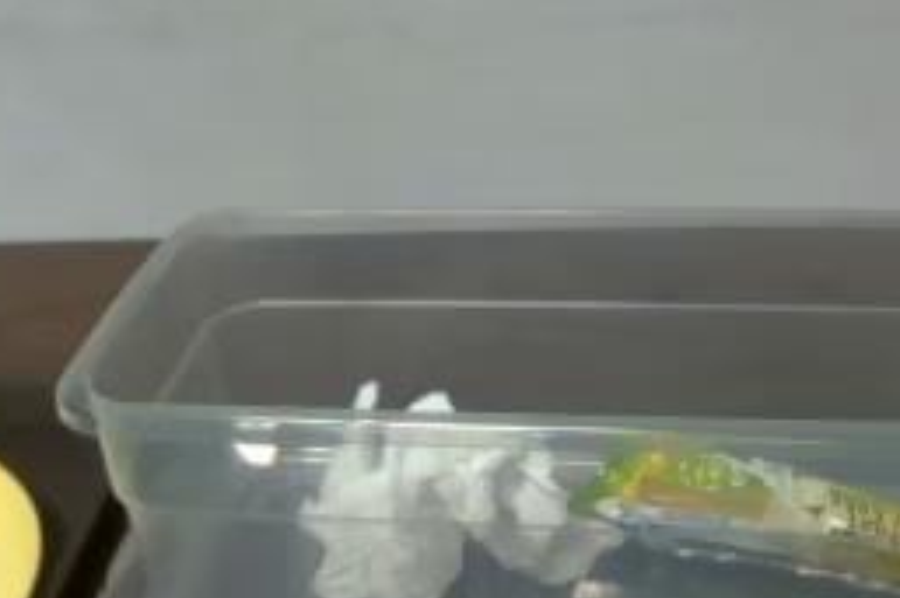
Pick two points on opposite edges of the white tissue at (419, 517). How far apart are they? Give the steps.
Real span ≈ 8.0 cm
Endpoints: (302, 511), (617, 528)
Span in the image = √((617 - 302)² + (528 - 511)²) = 315 px
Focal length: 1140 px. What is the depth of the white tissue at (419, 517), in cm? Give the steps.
Distance = focal length · real span / span in the image = 1140 · 8.0 / 315 = 29.0 cm
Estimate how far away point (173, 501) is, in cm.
29.6
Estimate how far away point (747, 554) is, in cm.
28.7
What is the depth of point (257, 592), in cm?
31.5
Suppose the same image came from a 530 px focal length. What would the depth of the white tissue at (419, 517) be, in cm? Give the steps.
Distance = focal length · real span / span in the image = 530 · 8.0 / 315 = 13.5 cm
